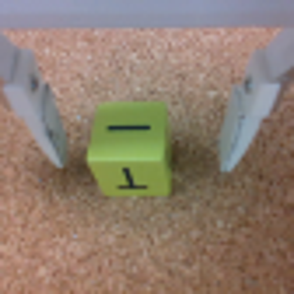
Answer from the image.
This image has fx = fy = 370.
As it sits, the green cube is 1.5 in tall.
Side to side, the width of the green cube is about 1.3 in.
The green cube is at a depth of 6.3 in.
